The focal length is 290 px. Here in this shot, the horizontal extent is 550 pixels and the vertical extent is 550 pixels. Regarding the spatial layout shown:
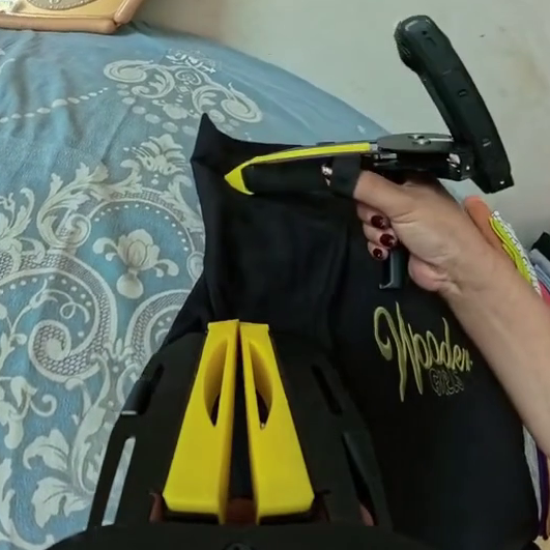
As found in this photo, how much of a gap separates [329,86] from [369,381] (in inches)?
33.22

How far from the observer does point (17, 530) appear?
0.076 m

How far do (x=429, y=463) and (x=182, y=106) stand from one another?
57.3 centimetres

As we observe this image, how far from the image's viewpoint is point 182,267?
24.0 cm

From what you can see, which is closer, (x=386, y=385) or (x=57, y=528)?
(x=57, y=528)

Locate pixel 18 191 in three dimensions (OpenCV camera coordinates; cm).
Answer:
(-22.6, -9.0, 19.6)

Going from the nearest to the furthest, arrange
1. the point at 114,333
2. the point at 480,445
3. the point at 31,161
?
the point at 114,333 < the point at 31,161 < the point at 480,445

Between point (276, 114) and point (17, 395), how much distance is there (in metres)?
0.560

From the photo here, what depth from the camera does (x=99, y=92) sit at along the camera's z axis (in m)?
0.327

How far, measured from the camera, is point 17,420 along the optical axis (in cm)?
11.4

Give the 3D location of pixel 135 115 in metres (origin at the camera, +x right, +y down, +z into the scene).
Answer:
(-0.172, -0.217, 0.329)

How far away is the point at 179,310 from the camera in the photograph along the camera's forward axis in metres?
0.215

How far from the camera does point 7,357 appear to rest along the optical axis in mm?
131

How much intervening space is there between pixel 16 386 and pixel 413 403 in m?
0.376

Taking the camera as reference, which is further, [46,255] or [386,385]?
[386,385]

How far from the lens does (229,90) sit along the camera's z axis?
1.604 ft

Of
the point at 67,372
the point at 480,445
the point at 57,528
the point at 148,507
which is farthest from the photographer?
the point at 480,445

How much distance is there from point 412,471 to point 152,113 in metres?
0.539

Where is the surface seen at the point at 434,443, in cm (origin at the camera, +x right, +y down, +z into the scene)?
(19.9, 18.9, 28.1)

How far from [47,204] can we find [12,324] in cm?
11.6

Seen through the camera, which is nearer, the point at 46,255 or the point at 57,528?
the point at 57,528

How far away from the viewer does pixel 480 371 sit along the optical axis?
0.417 meters

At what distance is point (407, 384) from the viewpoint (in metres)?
0.303
